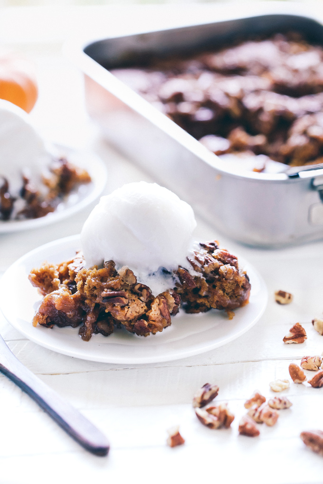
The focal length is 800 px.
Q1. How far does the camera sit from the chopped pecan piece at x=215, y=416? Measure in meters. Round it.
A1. 0.39 meters

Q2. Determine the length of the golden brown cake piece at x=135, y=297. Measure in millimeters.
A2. 110 millimeters

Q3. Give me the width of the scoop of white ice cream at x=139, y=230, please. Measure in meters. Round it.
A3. 0.06 meters

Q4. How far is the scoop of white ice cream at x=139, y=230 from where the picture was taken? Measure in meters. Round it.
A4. 0.43 meters

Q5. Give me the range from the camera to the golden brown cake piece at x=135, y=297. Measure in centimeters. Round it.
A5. 42 centimeters

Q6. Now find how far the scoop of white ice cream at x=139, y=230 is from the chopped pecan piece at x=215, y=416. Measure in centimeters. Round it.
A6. 11 centimeters

